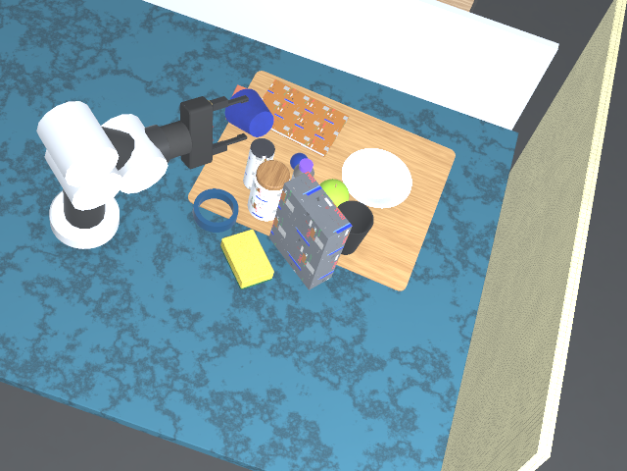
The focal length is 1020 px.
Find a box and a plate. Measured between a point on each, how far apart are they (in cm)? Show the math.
Box: at (309, 230), depth ≈ 203.6 cm
Plate: at (376, 178), depth ≈ 234.3 cm
Offset in the image plane ≈ 19.5 cm
Depth offset = 234.3 − 203.6 = 30.7 cm
Distance = √(offset in the image plane² + depth offset²) = √(19.5² + 30.7²) = 36.4 cm
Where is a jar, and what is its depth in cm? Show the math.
Location: (267, 189)
Edges: (252, 184), (280, 195)
Apparent size = √((280 − 252)² + (195 − 184)²) = 30 px
Actual size ≈ 6.4 cm
Depth = focal length × actual size ÷ apparent size = 1020 × 6.4 ÷ 30 = 217.6 cm
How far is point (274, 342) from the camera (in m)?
2.089
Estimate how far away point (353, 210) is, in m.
2.193
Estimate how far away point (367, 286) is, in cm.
219.8
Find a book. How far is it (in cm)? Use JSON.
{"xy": [303, 118], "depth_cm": 238.7}
